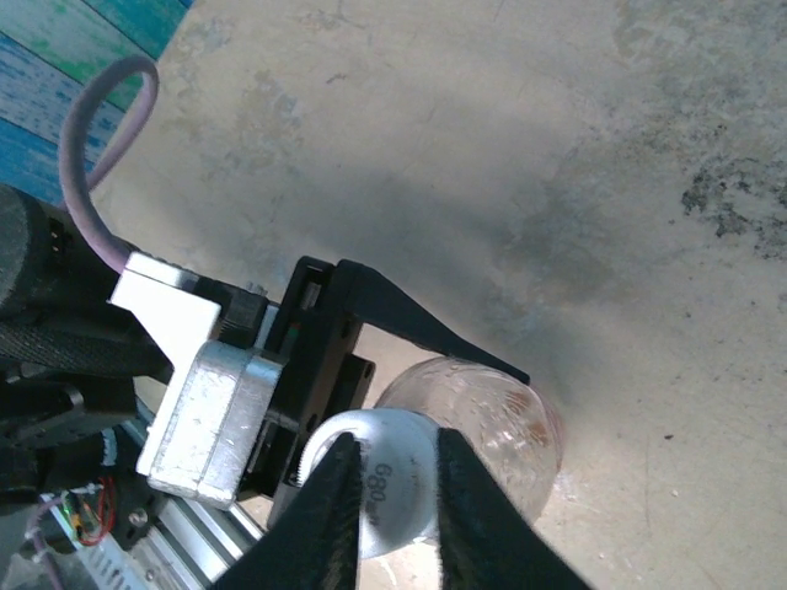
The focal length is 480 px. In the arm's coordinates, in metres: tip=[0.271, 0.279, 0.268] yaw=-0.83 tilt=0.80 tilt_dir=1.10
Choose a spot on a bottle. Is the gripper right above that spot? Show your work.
Bottle: at (509, 424)
Spot straight below the gripper: (401, 456)
Offset right in the picture ≈ 0.008 m
Offset up in the picture ≈ 0.005 m
Picture right, in the arm's axes = (cos(yaw), sin(yaw)) = (cos(-0.83), sin(-0.83)) = (0.675, -0.738)
Picture up, in the arm's axes = (-sin(yaw), cos(yaw)) = (0.738, 0.675)
Move = offset right · picture right + offset up · picture up = 0.008 · (0.675, -0.738) + 0.005 · (0.738, 0.675) = (0.009, -0.003) m
New position = tip + move = (0.271, 0.279) + (0.009, -0.003) = (0.280, 0.276) m
Length of the move = √(0.009² + (-0.003)²) = 0.009 m
Lined up (within 0.02 m)? 0.009 < 0.02, so yes
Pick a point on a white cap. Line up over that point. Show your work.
White cap: at (397, 439)
Spot straight below the gripper: (401, 456)
Offset right in the picture ≈ -0.002 m
Offset up in the picture ≈ 0.003 m
Picture right, in the arm's axes = (cos(yaw), sin(yaw)) = (cos(-0.83), sin(-0.83)) = (0.675, -0.738)
Picture up, in the arm's axes = (-sin(yaw), cos(yaw)) = (0.738, 0.675)
Move = offset right · picture right + offset up · picture up = -0.002 · (0.675, -0.738) + 0.003 · (0.738, 0.675) = (0.001, 0.004) m
New position = tip + move = (0.271, 0.279) + (0.001, 0.004) = (0.272, 0.283) m
Length of the move = √(0.001² + 0.004²) = 0.004 m
Lined up already (within 0.02 m)? 0.004 < 0.02, so yes
